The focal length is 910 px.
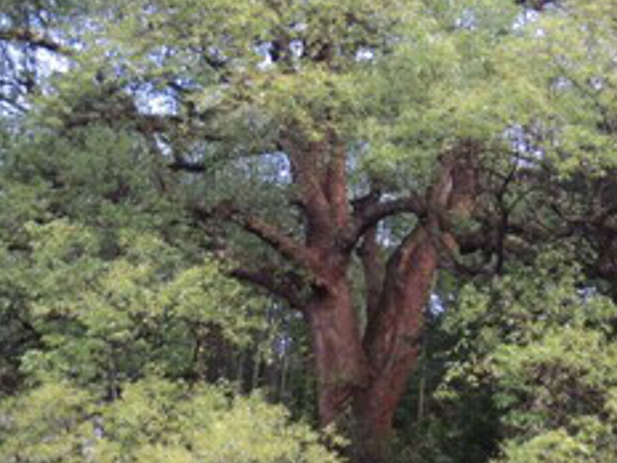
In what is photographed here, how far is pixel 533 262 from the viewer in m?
8.26

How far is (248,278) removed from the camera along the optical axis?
9.97 metres

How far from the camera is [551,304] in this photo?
734 centimetres

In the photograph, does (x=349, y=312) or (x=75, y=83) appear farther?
(x=349, y=312)

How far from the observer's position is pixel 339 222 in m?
10.7

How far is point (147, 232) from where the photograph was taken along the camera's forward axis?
8.63 meters

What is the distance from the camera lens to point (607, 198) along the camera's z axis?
788 cm

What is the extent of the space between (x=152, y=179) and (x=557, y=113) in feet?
14.4

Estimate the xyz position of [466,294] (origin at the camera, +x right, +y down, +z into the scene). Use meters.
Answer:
(1.39, 0.54, 7.86)

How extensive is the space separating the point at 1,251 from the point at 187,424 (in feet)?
7.82

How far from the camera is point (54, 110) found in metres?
8.75

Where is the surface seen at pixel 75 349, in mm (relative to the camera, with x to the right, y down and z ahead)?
(-1900, 964, 7794)

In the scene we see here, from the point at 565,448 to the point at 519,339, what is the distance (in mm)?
1382

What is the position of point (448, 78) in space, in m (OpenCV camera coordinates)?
(1.19, -1.30, 7.57)

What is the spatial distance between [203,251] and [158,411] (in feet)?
6.66

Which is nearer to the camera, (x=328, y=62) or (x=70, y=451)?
(x=70, y=451)

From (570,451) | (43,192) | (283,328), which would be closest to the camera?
(570,451)

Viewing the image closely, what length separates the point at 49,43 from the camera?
365 inches

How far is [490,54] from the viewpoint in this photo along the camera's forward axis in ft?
24.1

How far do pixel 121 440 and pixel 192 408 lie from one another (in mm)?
616

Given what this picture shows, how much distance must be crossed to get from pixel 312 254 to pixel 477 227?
199cm

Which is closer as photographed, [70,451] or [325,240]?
[70,451]

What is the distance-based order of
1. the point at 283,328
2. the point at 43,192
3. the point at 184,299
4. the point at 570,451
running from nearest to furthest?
the point at 570,451, the point at 184,299, the point at 43,192, the point at 283,328
